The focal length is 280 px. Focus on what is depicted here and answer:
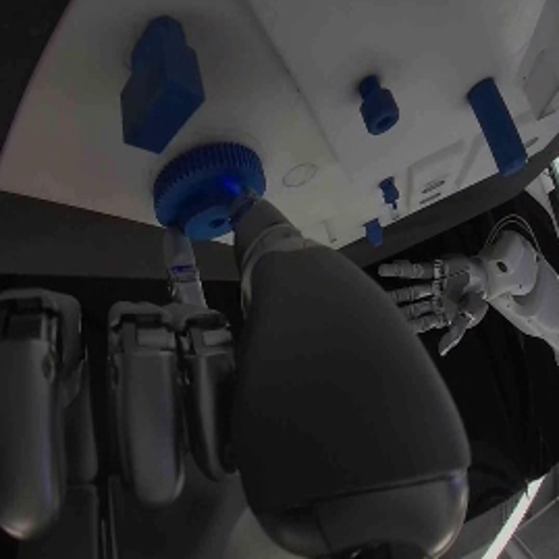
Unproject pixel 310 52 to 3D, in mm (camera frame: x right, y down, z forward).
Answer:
(11, -55, 75)

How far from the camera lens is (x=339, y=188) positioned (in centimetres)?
21.0

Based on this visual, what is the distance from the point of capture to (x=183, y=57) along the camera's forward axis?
0.061 metres

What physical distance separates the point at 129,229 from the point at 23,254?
0.080m

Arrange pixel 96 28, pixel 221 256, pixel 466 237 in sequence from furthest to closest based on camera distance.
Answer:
pixel 466 237, pixel 221 256, pixel 96 28

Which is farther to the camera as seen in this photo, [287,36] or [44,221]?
[44,221]

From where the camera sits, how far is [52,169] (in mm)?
92

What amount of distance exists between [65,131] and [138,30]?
4.6 cm

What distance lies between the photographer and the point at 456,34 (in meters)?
0.077

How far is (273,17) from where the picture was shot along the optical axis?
61mm

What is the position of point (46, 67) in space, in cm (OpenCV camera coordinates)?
(-7.3, -5.5, 5.9)

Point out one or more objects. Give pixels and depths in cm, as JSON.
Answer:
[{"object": "blue block", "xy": [161, 84], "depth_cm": 5.5}]

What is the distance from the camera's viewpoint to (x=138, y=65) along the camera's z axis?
0.205ft

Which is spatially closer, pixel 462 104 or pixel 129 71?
pixel 129 71

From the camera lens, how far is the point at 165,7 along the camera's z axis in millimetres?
60

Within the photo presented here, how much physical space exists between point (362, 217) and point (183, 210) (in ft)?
0.718

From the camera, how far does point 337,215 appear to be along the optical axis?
0.264 m
